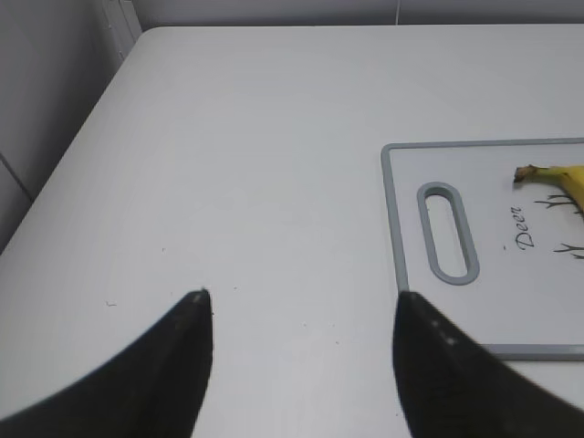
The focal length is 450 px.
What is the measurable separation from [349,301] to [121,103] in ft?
1.311

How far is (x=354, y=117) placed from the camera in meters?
0.524

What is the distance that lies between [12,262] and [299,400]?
0.298 meters

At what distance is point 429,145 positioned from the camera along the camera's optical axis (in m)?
0.473

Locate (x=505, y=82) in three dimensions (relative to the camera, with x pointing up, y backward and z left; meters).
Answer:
(0.147, -0.543, -0.253)

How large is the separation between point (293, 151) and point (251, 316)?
0.200m

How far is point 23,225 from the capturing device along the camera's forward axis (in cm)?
45.2

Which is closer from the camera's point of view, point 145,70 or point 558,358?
point 558,358

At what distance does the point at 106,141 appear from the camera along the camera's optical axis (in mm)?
530

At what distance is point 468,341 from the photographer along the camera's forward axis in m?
0.091

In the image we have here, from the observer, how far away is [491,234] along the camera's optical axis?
1.301ft

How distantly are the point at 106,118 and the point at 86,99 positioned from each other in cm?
8.4

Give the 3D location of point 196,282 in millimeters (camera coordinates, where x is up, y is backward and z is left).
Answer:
(-68, -391, 85)

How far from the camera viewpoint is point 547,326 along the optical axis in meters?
0.340

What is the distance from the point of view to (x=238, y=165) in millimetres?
484

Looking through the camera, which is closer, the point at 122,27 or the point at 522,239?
the point at 522,239

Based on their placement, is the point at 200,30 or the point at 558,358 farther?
the point at 200,30

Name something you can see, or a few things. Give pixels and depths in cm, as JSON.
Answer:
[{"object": "banana", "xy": [557, 179], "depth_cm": 41.9}]
